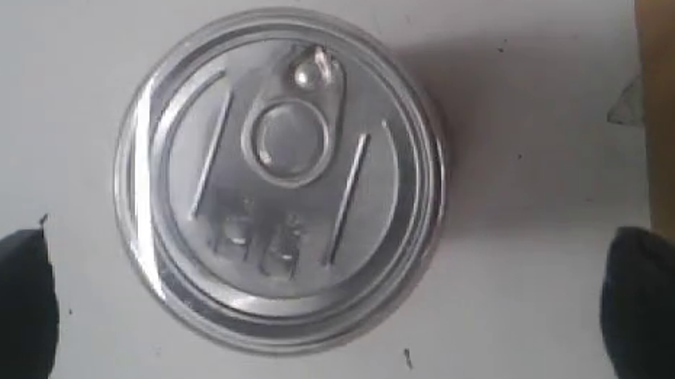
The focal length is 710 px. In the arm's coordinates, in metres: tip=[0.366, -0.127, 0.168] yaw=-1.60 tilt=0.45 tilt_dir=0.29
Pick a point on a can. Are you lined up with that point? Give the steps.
Can: at (282, 182)
Spot straight below the gripper: (351, 249)
Error right in the picture ≈ -0.015 m
Error up in the picture ≈ 0.014 m
Picture right, in the arm's axes = (cos(yaw), sin(yaw)) = (cos(-1.60), sin(-1.60)) = (-0.029, -1.000)
Picture up, in the arm's axes = (-sin(yaw), cos(yaw)) = (1.000, -0.029)
Move = error right * picture right + error up * picture up = -0.015 * (-0.029, -1.000) + 0.014 * (1.000, -0.029) = (0.014, 0.015) m
Goal = tip + move = (0.366, -0.127) + (0.014, 0.015) = (0.380, -0.112) m
Distance to move = sqrt(0.014^2 + 0.015^2) = 0.021 m
Lined up (within 0.02 m)? 0.021 >= 0.02, so no
